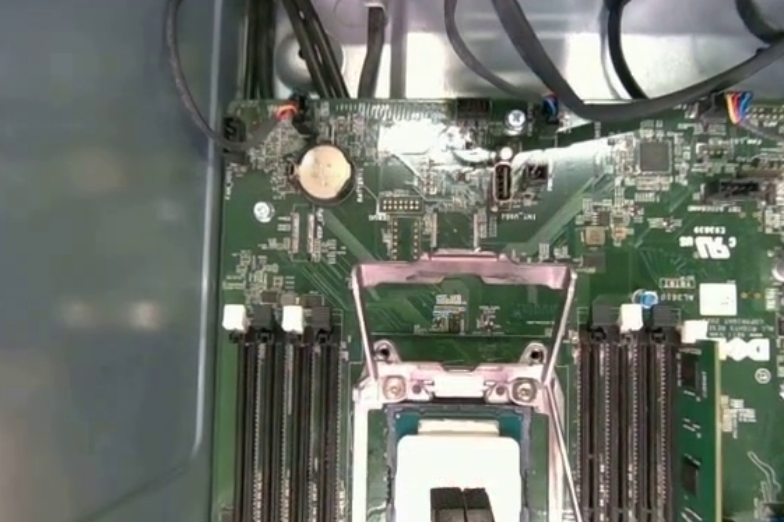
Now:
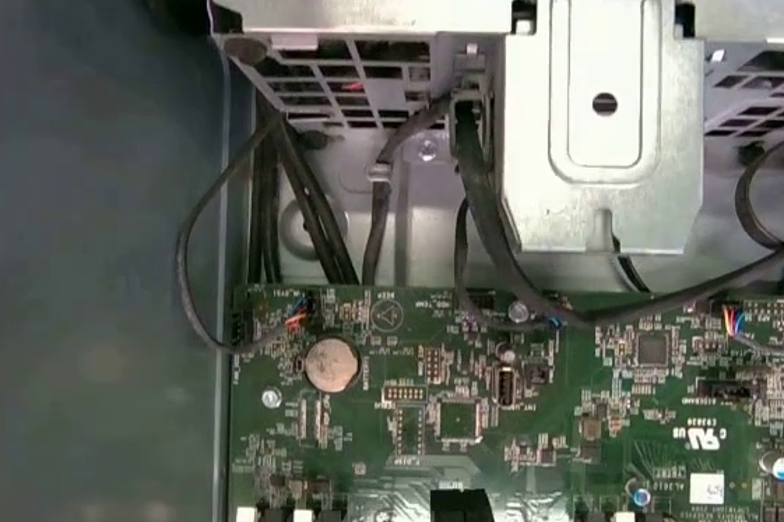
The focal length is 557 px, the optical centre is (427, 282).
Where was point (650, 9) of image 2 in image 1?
out of view
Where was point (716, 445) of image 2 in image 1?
[725, 254]
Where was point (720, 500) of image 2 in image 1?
[732, 311]
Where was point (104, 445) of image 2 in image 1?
[81, 140]
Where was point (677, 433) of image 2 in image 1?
[684, 242]
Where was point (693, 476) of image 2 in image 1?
[703, 286]
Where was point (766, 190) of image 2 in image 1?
[767, 9]
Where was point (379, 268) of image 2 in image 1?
[375, 91]
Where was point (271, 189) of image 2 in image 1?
[267, 20]
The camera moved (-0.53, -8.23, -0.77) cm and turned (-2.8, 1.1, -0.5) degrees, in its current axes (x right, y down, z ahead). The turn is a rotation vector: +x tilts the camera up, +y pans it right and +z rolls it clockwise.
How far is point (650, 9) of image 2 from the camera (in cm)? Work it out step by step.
Same point in image 1: out of view, so can't triangulate
Depth by eye: about 13.2 cm
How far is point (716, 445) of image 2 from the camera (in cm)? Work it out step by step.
Same point in image 1: (725, 254)
Lens distortion: small
Without the rotation = (725, 254) rotated by (2.8, -1.1, 0.5) degrees = (713, 230)
Shift in y = 230 - 445 = -215 px
Pixels from centre = 230 - 282 = -52 px
Depth = (focal length * move down - pixels from centre * move ahead) / shift = (557 * (-8.23) - (-52) * (-0.77)) / (-215) = (-4584.11 - 40.04) / (-215) = -4624.15 / (-215) = 21.5 cm
